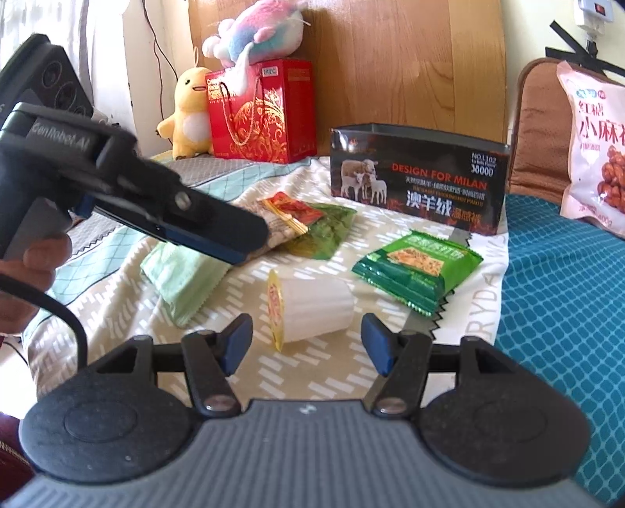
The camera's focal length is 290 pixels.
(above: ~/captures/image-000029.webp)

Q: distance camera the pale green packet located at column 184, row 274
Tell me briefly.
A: About 19.4cm from the camera.
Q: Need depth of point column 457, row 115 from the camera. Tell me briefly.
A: Depth: 39.5cm.
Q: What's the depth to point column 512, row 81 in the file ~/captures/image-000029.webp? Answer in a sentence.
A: Point column 512, row 81 in the file ~/captures/image-000029.webp sits about 30.6cm away.
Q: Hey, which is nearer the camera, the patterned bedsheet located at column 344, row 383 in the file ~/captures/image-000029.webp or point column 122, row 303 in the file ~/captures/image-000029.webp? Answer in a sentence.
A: The patterned bedsheet located at column 344, row 383 in the file ~/captures/image-000029.webp is closest.
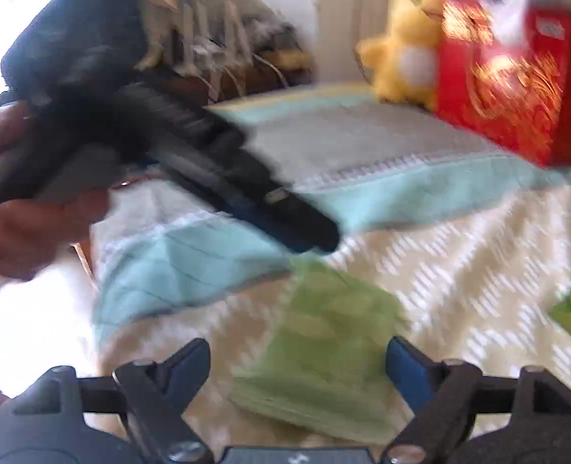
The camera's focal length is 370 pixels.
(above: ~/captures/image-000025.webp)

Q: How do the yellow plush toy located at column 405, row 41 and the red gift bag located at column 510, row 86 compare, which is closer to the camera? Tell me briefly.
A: The red gift bag, it seems.
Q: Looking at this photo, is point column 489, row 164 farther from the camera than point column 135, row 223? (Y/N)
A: Y
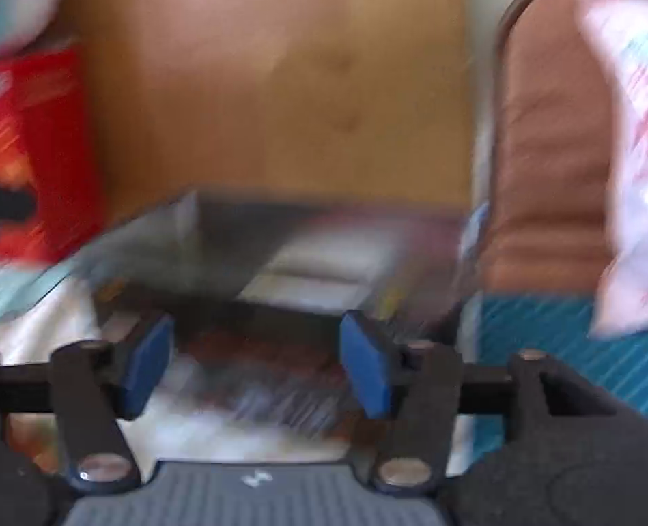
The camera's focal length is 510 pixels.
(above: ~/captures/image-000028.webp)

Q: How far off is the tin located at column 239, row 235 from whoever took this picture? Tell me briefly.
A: Depth: 35.4cm.
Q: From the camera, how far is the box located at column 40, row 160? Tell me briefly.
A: About 40.0cm from the camera.
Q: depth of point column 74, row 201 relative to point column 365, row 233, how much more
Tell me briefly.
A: Around 12.5cm, I think.
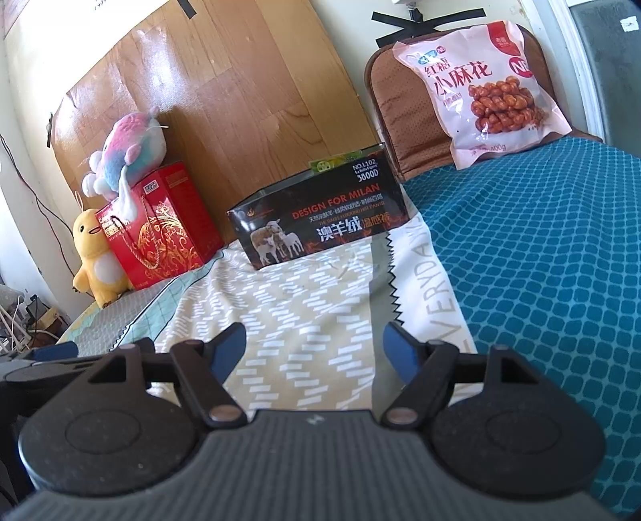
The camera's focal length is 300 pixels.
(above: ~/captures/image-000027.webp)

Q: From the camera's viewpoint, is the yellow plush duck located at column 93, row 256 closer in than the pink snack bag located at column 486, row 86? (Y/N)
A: N
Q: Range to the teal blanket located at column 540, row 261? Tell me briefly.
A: Close to 16.4cm.
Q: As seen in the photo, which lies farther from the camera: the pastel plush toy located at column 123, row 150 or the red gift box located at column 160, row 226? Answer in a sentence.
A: It would be the red gift box.
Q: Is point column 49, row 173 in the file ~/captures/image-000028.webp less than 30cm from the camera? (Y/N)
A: N
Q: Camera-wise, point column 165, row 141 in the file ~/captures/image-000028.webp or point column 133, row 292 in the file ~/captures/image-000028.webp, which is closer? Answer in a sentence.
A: Point column 133, row 292 in the file ~/captures/image-000028.webp sits closer.
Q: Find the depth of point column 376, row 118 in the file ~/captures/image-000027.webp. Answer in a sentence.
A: Its depth is about 47.3cm.
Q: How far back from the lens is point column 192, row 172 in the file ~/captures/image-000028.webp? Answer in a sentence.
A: Point column 192, row 172 in the file ~/captures/image-000028.webp sits about 46.4cm away.
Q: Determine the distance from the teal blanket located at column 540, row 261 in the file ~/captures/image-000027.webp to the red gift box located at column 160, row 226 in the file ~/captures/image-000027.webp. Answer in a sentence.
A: They're about 55.7cm apart.
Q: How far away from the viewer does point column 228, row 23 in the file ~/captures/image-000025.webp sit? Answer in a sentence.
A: The camera is 74.8cm from point column 228, row 23 in the file ~/captures/image-000025.webp.
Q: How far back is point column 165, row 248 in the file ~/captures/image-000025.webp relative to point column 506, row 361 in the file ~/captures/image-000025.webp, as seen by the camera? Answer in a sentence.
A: Point column 165, row 248 in the file ~/captures/image-000025.webp sits 11.0cm further back.
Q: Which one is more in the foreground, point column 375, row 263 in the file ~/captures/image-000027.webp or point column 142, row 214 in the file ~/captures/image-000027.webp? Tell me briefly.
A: Point column 375, row 263 in the file ~/captures/image-000027.webp, I think.
